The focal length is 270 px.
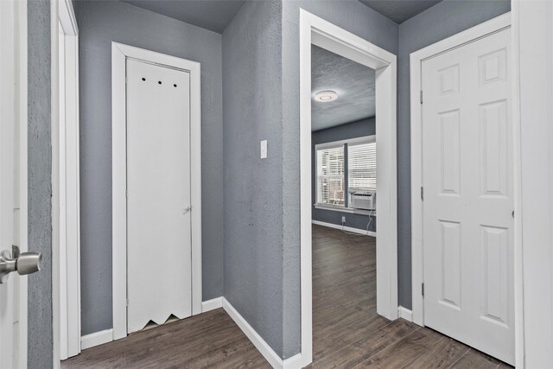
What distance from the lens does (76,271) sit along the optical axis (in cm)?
178

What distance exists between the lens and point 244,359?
1.74 meters

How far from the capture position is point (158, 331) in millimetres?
2064

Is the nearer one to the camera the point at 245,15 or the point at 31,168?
the point at 31,168

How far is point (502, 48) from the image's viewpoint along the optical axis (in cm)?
170

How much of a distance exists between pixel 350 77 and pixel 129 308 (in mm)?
3487

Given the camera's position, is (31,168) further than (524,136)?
Yes

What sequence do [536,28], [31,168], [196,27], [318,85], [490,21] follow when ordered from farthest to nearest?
[318,85] → [196,27] → [490,21] → [31,168] → [536,28]

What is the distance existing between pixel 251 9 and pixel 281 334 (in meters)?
2.20

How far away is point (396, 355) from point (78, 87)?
2773mm

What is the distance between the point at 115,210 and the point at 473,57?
2761 millimetres

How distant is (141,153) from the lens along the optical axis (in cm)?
209

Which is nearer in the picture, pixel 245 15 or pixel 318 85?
pixel 245 15

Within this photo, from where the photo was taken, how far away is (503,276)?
1707mm

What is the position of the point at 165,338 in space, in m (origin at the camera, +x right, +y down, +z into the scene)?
(-0.82, 1.14, 1.97)

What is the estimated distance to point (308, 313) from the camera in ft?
5.47

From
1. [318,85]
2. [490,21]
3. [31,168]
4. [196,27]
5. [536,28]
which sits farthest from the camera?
[318,85]

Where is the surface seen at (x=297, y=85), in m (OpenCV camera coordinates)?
(0.13, -0.61, 1.65)

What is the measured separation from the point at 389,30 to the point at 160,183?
2.26m

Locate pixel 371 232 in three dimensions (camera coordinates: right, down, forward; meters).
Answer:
(2.05, 1.02, 5.71)

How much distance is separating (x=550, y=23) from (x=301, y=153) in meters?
1.24

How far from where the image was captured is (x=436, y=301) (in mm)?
2027

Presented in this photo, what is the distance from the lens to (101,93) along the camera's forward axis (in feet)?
6.37
